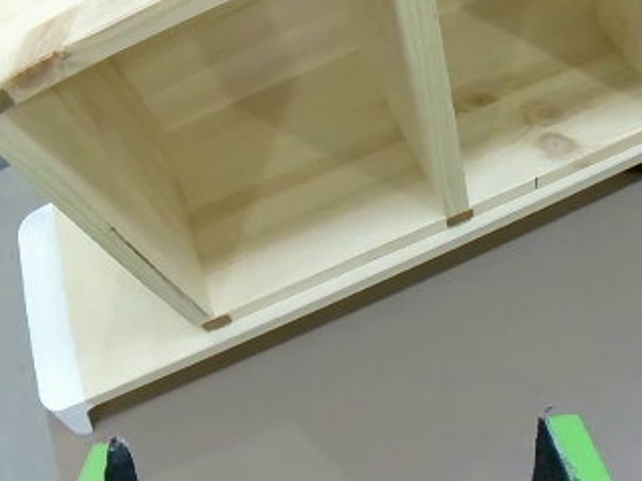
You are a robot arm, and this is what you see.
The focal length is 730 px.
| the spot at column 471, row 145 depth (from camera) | 0.53m |
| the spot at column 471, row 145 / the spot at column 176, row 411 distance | 0.31m |
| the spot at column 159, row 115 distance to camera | 0.60m |
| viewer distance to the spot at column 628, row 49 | 0.52m |
